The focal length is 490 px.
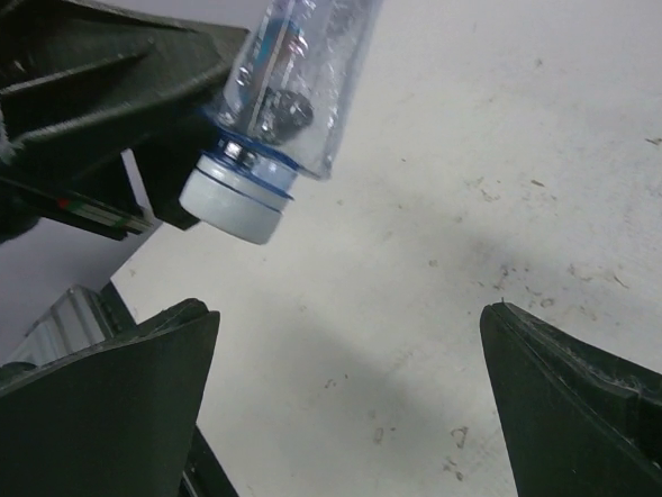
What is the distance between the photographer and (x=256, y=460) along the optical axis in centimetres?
38.7

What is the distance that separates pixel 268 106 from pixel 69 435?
99mm

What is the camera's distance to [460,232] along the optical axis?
41.0 cm

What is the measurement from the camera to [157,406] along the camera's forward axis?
4.31 inches

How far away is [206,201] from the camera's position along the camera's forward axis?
152 millimetres

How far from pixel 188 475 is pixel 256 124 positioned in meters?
0.361

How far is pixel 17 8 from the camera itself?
172mm

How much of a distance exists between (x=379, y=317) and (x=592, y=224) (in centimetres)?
18.0

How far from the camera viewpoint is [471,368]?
34.2 cm

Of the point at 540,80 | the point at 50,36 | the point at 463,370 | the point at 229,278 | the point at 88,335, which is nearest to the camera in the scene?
the point at 50,36

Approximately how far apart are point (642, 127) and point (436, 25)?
306 millimetres

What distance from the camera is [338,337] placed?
41.3 centimetres

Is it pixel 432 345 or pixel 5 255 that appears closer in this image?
pixel 432 345

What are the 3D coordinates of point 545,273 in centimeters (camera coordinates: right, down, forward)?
(15.9, 1.9, 35.2)

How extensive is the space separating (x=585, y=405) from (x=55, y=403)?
0.282 ft

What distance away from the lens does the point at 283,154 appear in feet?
0.482

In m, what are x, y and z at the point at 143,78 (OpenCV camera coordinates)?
(-0.060, -0.054, 0.159)

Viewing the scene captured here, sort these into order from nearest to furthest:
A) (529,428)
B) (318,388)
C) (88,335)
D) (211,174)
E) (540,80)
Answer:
(529,428) → (211,174) → (318,388) → (540,80) → (88,335)

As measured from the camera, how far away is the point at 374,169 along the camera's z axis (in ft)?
1.665

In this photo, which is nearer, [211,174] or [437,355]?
[211,174]

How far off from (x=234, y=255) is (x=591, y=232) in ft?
1.166

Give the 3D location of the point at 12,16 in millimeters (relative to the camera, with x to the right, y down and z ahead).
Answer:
(-109, -80, 172)

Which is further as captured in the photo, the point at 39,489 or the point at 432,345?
the point at 432,345
